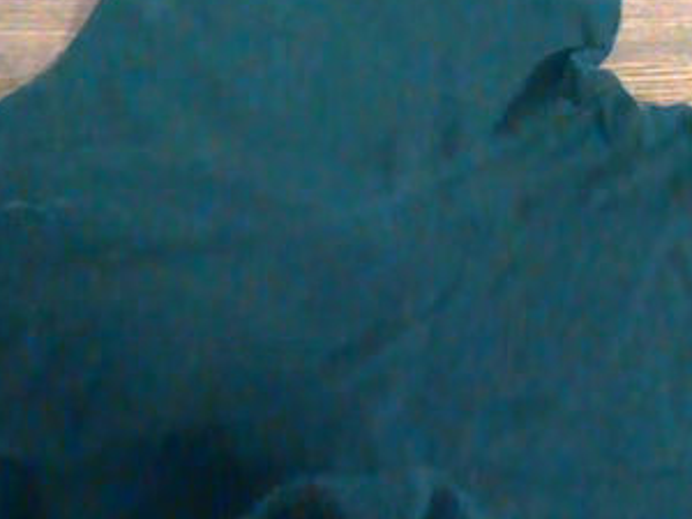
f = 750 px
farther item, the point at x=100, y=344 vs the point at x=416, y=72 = The point at x=416, y=72.
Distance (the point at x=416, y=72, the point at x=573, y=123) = 5.2 centimeters.
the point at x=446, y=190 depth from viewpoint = 22.4 centimeters.
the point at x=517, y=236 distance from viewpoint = 22.1 centimeters.
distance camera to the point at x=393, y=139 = 22.9 centimeters.
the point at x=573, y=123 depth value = 23.4 centimeters.
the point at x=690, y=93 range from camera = 24.6 centimeters.
